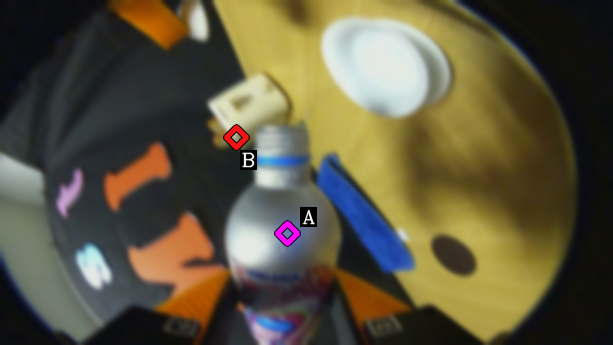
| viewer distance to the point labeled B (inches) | 16.0 |
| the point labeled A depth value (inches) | 3.2 |
